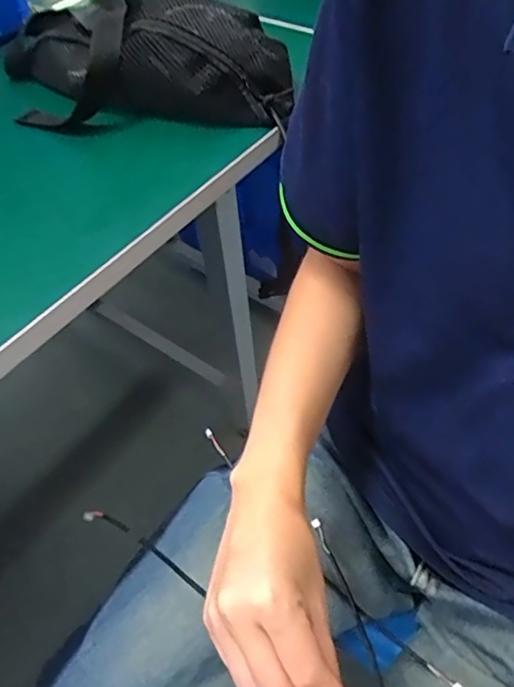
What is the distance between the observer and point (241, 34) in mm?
467

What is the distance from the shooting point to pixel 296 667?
255mm

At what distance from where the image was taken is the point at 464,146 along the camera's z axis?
0.25 meters

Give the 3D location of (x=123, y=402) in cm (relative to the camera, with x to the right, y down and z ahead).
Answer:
(-26.6, 11.9, 110.0)

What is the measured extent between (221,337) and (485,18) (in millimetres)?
922

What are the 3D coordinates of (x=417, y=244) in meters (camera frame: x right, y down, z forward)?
(0.088, -0.054, 0.294)

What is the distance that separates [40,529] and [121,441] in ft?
0.69

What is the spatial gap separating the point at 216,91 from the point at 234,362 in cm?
73.4

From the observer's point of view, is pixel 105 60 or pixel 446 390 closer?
pixel 446 390

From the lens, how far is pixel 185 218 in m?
0.42

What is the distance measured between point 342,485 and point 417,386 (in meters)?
0.16

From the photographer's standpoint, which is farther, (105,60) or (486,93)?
(105,60)

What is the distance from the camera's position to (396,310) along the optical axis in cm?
32.3

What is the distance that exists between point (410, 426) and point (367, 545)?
0.463 feet

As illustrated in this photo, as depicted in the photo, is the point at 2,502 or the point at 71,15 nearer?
the point at 71,15

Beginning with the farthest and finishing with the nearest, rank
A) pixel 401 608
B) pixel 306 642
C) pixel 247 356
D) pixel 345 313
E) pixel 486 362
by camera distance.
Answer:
1. pixel 247 356
2. pixel 401 608
3. pixel 345 313
4. pixel 486 362
5. pixel 306 642

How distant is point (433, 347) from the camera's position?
314 mm

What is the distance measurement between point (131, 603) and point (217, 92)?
1.426 feet

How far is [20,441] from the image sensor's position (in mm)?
998

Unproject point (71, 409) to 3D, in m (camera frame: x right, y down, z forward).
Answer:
(-0.348, 0.125, 1.036)

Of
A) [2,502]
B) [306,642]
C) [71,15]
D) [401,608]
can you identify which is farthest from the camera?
[2,502]

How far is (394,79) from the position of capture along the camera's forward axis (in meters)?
0.26

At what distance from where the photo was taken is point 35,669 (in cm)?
92.7
